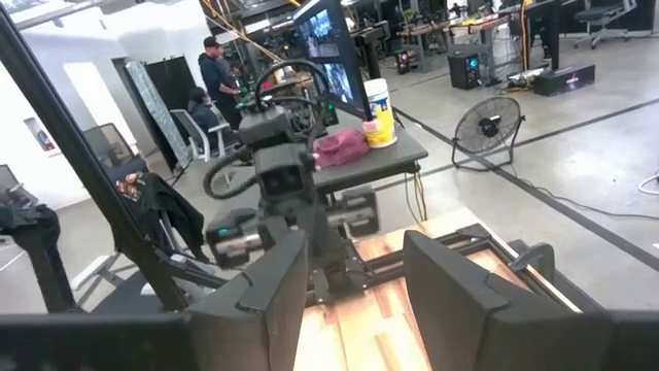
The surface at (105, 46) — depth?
4.87 m

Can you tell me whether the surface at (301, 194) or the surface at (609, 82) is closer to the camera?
the surface at (301, 194)

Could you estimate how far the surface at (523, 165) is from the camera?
2.79 m

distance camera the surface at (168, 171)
4.93 m

